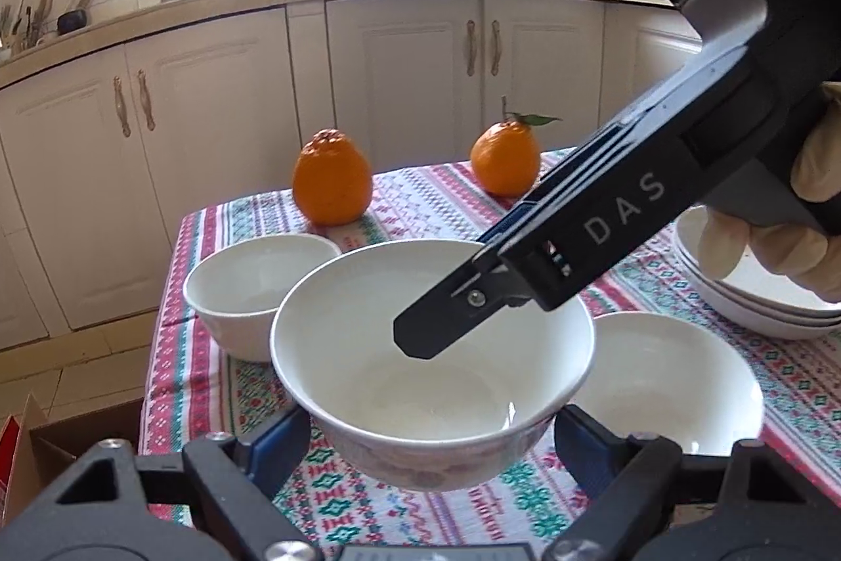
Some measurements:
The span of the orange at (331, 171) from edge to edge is 8.2 centimeters.
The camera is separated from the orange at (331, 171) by 42.6 centimeters.
